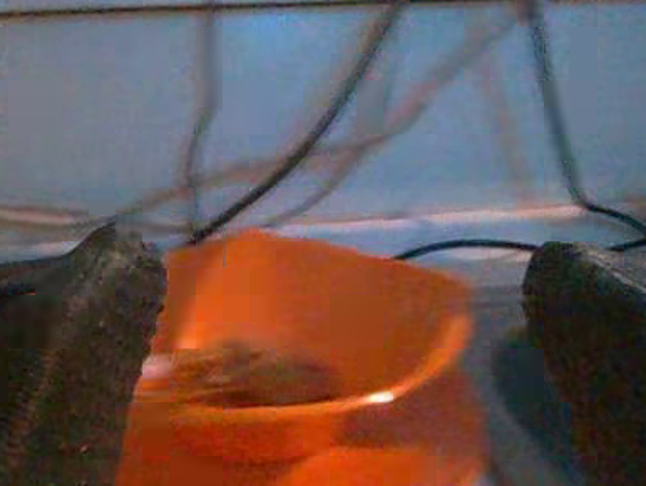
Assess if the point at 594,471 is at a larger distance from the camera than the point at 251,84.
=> No
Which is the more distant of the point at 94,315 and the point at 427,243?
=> The point at 427,243
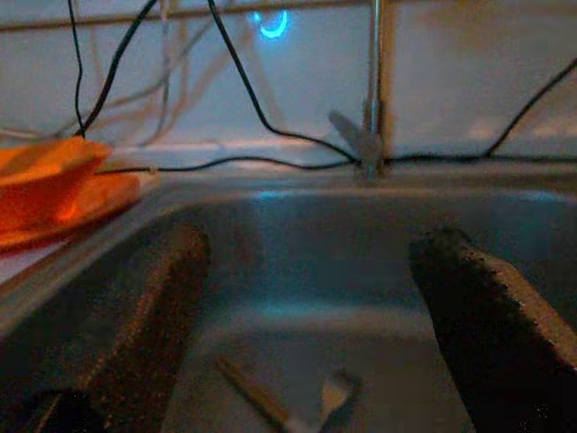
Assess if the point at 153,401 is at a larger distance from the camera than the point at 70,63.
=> No
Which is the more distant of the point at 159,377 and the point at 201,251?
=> The point at 201,251
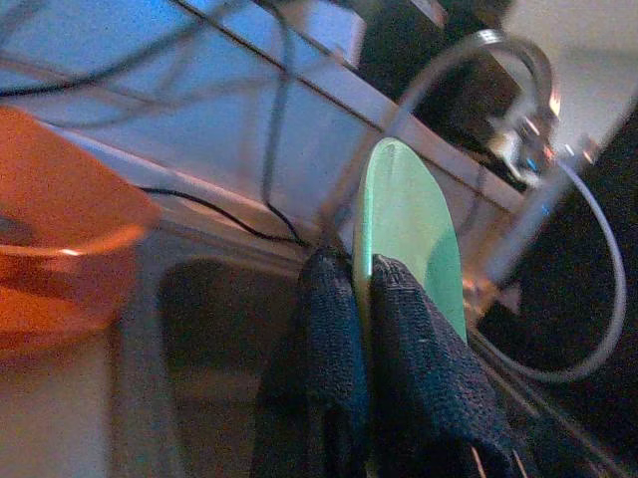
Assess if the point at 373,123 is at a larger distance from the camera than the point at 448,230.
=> Yes
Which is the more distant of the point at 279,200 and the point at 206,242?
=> The point at 279,200
